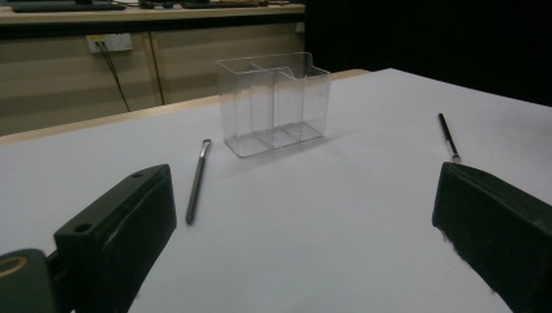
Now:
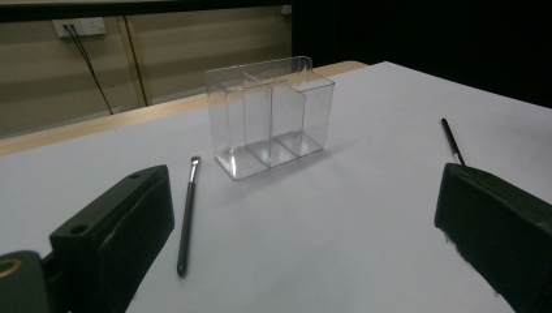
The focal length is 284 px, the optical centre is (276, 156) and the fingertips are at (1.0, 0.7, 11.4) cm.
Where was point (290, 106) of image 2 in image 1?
[291, 92]
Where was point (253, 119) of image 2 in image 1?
[258, 102]
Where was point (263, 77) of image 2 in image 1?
[267, 66]
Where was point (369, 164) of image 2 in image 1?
[364, 149]
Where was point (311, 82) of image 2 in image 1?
[311, 74]
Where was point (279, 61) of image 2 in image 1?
[283, 56]
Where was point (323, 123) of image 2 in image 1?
[322, 111]
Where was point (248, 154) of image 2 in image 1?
[253, 136]
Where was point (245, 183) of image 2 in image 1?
[249, 160]
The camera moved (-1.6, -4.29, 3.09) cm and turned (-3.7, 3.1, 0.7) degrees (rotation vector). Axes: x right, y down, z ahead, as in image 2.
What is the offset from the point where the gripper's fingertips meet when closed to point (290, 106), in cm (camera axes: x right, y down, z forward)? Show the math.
In image 1: (291, 92)
Lens distortion: small
Without the rotation = (291, 92) rotated by (3.7, -3.1, -0.7) degrees = (275, 72)
Parallax in y = 72 - 106 = -34 px
Pixels from centre = 72 - 156 = -84 px
Depth = (focal length · move down - pixels from centre · move ahead) / parallax = (284 · (-4.29) - (-84) · 3.09) / (-34) = (-1218.36 - (-259.56)) / (-34) = -958.8 / (-34) = 28.2 cm
Right of the camera = (x - centre x) · depth / focal length = (290 - 276) · 28.2 / 284 = 1.4 cm
Down from the camera = (y - centre y) · depth / focal length = (106 - 156) · 28.2 / 284 = -5.0 cm
Offset = (right, down, depth) - fingertips = (1.4, -5.0, 28.2) - (1.0, 0.7, 11.4) = (0.4, -5.7, 16.8) cm
If I closed now, would that point be between the fingertips? no
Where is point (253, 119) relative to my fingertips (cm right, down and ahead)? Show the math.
In image 1: (258, 102)
Lens distortion: small
Without the rotation = (258, 102) rotated by (3.7, -3.1, -0.7) degrees = (241, 83)
Parallax in y = 83 - 119 = -36 px
Pixels from centre = 83 - 156 = -73 px
Depth = (focal length · move down - pixels from centre · move ahead) / parallax = (284 · (-4.29) - (-73) · 3.09) / (-36) = (-1218.36 - (-225.57)) / (-36) = -992.79 / (-36) = 27.6 cm
Right of the camera = (x - centre x) · depth / focal length = (253 - 276) · 27.6 / 284 = -2.2 cm
Down from the camera = (y - centre y) · depth / focal length = (119 - 156) · 27.6 / 284 = -3.6 cm
Offset = (right, down, depth) - fingertips = (-2.2, -3.6, 27.6) - (1.0, 0.7, 11.4) = (-3.2, -4.3, 16.2) cm
If I closed now, would that point be between the fingertips? no
